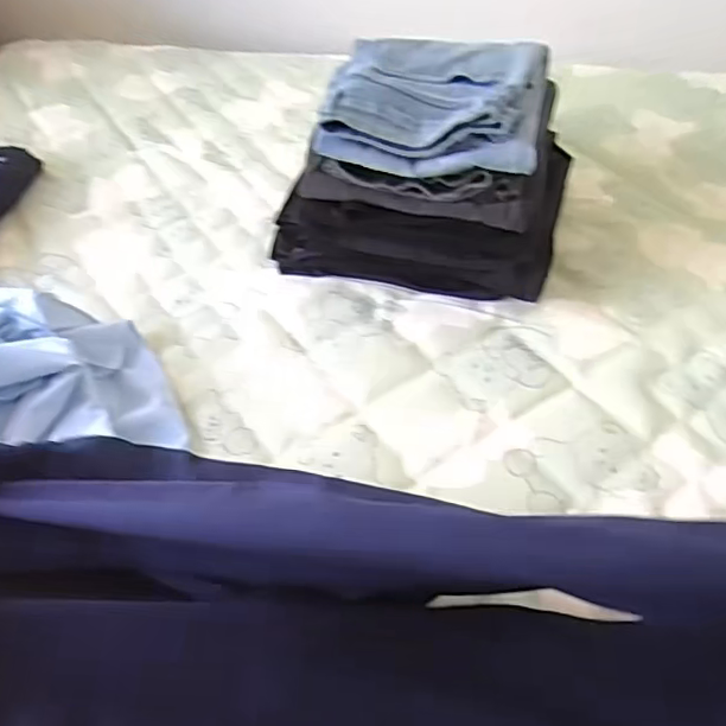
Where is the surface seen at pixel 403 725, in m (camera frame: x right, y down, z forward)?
(0.031, 0.279, 0.514)

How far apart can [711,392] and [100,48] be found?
4.008 feet

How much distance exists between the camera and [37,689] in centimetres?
46.8

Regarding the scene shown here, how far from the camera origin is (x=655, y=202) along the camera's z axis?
928 mm

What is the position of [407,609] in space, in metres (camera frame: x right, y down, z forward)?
(0.036, 0.200, 0.542)

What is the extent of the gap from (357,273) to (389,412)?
219 millimetres

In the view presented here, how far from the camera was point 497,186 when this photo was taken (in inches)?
28.62

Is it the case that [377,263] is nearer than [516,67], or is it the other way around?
[516,67]

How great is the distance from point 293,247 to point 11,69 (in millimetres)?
849

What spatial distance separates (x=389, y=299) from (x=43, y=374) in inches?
15.82

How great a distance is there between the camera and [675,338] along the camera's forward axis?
771mm

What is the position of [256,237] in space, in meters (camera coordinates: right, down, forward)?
(-0.145, -0.171, 0.914)

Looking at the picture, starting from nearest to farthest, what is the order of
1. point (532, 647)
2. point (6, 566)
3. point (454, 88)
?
1. point (6, 566)
2. point (532, 647)
3. point (454, 88)

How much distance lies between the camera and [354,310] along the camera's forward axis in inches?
32.47

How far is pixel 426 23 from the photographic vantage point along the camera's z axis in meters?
2.117

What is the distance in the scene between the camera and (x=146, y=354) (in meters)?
0.786

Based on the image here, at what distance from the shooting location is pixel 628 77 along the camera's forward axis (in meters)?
1.083

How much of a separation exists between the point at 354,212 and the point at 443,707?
50.7 centimetres

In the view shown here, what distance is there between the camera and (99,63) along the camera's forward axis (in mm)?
1254

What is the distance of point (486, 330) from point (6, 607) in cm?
55.6

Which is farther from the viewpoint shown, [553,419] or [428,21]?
[428,21]

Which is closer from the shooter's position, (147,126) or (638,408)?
(638,408)

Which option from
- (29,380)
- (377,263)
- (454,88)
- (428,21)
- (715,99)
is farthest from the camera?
(428,21)
